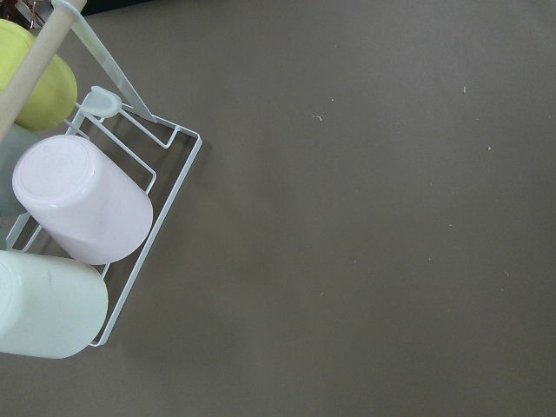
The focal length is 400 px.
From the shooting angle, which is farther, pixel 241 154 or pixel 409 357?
pixel 241 154

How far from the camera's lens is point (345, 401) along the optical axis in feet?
1.229

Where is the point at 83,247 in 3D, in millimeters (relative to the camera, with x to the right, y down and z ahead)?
(-138, 26, 288)

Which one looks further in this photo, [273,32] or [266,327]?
[273,32]

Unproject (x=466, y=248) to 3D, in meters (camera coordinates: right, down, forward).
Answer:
(0.190, 0.038, 0.408)

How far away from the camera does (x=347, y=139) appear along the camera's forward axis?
434mm

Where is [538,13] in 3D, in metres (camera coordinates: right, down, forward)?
(0.306, -0.233, 0.473)

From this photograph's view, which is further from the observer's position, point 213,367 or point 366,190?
point 366,190

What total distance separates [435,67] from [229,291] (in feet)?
1.098

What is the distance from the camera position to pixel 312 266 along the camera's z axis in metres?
0.403

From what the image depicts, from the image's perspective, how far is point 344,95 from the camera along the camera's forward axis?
44.6cm

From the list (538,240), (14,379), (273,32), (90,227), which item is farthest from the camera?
(273,32)

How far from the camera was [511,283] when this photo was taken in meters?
0.401

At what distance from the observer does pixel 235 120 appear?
0.438m

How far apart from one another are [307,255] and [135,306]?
6.86 inches

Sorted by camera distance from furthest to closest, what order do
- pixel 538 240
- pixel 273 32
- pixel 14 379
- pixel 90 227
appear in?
1. pixel 273 32
2. pixel 538 240
3. pixel 14 379
4. pixel 90 227

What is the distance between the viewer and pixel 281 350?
15.13 inches

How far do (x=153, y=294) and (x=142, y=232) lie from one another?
0.104 m

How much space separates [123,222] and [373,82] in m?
0.308

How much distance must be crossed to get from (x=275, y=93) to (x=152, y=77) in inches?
5.44

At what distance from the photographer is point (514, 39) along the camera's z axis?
0.464 meters

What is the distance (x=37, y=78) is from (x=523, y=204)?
1.471 ft

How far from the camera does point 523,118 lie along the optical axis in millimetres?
441
